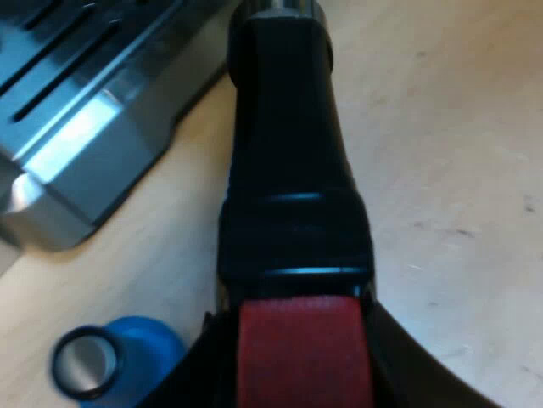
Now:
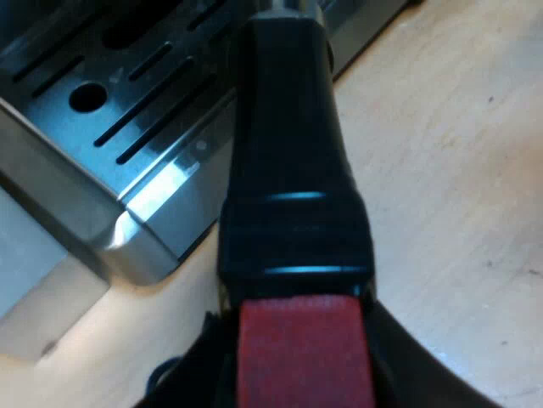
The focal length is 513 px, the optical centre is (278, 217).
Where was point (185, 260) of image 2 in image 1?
[102, 224]
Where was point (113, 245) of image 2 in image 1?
[13, 209]
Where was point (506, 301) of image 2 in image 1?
[432, 260]
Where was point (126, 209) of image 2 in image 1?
[25, 171]
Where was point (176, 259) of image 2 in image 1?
[91, 223]
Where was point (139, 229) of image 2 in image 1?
[42, 191]
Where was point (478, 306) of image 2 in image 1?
[405, 266]
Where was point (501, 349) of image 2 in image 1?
[426, 308]
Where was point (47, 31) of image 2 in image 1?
out of view
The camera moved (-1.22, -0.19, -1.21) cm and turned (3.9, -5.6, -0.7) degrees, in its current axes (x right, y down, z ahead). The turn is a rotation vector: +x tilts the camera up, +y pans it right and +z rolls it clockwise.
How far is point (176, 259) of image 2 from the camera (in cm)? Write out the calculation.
In image 1: (91, 223)
Lens distortion: small
Without the rotation = (91, 223) rotated by (-3.9, 5.6, 0.7) degrees = (145, 255)
Parallax in x = 145 - 176 = -31 px
Pixels from centre = 145 - 278 = -133 px
Depth = (focal length × move right - pixels from centre × move ahead) / parallax = (513 × (-1.22) - (-133) × (-1.21)) / (-31) = (-625.86 - 160.93) / (-31) = -786.79 / (-31) = 25.4 cm
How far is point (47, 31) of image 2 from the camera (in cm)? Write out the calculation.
In image 1: out of view, so can't triangulate
Estimated depth ≈ 28.2 cm
